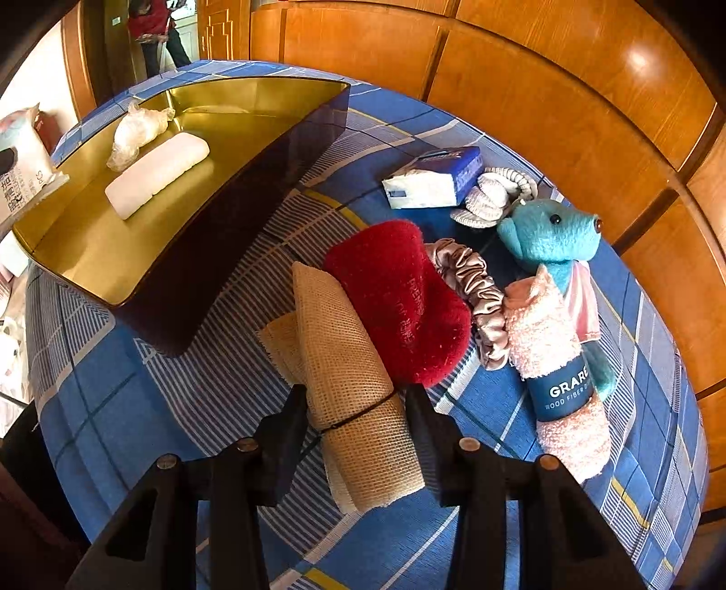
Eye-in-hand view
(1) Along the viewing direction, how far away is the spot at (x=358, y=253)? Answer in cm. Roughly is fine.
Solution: 13 cm
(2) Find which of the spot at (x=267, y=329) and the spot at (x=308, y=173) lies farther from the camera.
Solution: the spot at (x=308, y=173)
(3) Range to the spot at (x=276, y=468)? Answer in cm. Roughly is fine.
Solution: 7 cm
